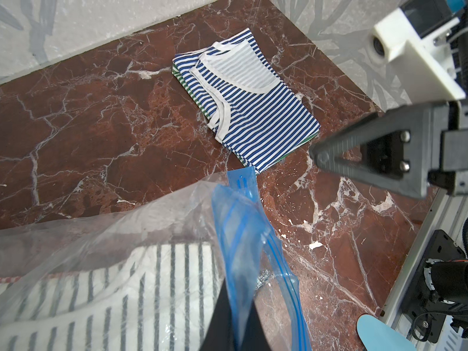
[request] Estimate the blue-and-white striped garment located at (262, 123)'s real width, not how big it looks in the image. In centimeters, please.
[reply] 26.9
[request] Compute the depth of the blue-and-white striped garment located at (262, 123) in camera coordinates. In centimeters, please.
[reply] 39.8
